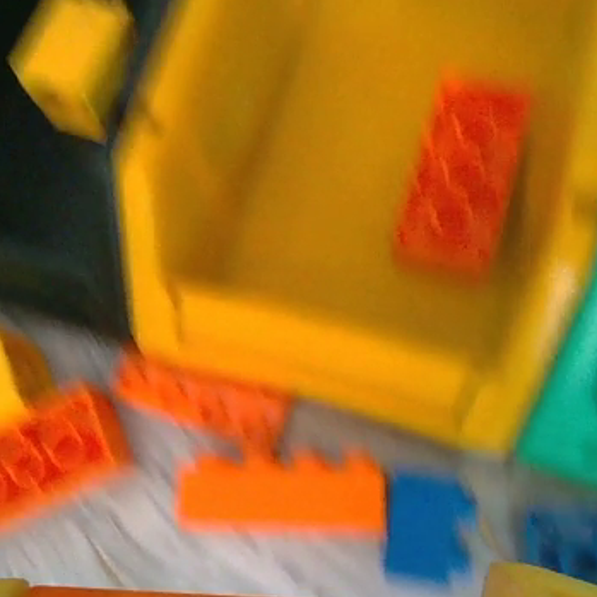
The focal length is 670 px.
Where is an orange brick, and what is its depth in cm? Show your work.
Position in the image: (308, 495)
Edge pixels: (178, 495), (384, 495)
Size in pixels = 384 - 178 = 206 px
True size ≈ 6.3 cm
Distance from the camera = focal length · true size / size in pixels = 670 · 6.3 / 206 = 20.5 cm
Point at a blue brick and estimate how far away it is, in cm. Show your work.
Position in the image: (431, 508)
Edge pixels: (427, 580), (433, 476)
Size in pixels = √((433 - 427)² + (580 - 476)²) = 104 px
True size ≈ 2.9 cm
Distance from the camera = focal length · true size / size in pixels = 670 · 2.9 / 104 = 18.7 cm
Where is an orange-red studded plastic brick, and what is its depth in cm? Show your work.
Position in the image: (472, 147)
Edge pixels: (440, 267), (490, 86)
Size in pixels = √((490 - 440)² + (267 - 86)²) = 188 px
True size ≈ 6.4 cm
Distance from the camera = focal length · true size / size in pixels = 670 · 6.4 / 188 = 22.8 cm
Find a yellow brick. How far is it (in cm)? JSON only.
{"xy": [69, 55], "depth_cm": 24.9}
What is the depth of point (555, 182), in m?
0.17
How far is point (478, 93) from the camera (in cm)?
22.3
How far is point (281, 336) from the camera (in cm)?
20.0
